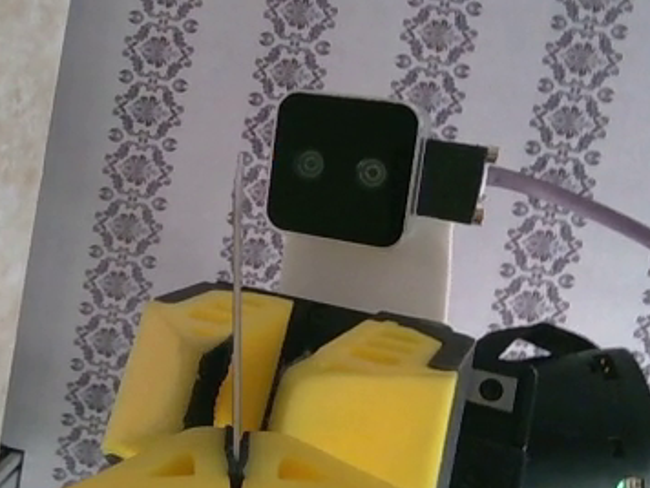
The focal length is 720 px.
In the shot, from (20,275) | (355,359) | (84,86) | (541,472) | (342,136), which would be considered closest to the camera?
(355,359)

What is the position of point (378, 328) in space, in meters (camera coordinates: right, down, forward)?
(0.012, 0.019, 0.171)

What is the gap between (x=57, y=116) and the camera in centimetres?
68.5

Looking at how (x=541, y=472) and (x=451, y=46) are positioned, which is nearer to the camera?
(x=541, y=472)

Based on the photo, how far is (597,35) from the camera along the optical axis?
2.298 ft

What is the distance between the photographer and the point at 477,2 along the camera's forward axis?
694 millimetres

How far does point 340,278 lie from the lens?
0.712 feet

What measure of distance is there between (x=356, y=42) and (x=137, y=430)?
1.992 feet

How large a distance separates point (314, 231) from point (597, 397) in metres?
0.118

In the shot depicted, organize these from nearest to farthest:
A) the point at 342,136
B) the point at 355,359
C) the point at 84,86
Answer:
1. the point at 355,359
2. the point at 342,136
3. the point at 84,86

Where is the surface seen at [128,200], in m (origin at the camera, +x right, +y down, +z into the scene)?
(-0.195, -0.043, 0.696)

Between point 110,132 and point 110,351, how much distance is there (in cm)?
22.0

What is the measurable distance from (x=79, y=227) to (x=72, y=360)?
0.136 m

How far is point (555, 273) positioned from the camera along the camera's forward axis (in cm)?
72.3

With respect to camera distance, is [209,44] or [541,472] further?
[209,44]

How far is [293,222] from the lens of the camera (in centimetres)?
21.1

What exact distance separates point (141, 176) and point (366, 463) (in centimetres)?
60.5

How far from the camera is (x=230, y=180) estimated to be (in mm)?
701

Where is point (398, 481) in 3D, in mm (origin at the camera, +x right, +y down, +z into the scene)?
(13, 42, 133)

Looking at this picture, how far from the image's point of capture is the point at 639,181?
716 mm

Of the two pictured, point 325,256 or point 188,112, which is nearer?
point 325,256

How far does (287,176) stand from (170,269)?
51.7 centimetres

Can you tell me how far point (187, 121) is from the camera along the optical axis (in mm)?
694
